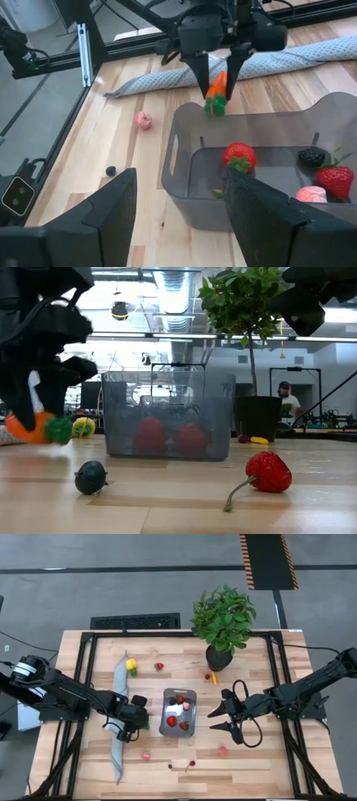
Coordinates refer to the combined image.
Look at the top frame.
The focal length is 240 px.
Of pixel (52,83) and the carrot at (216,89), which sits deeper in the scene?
Pixel (52,83).
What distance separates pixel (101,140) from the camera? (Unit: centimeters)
40.7 cm.
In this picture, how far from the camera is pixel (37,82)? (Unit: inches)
102.2 in.
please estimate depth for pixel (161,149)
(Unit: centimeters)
36.9 cm.
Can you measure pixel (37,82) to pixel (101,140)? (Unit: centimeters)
270.2 cm.
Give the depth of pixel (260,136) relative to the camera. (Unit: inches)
13.5 in.
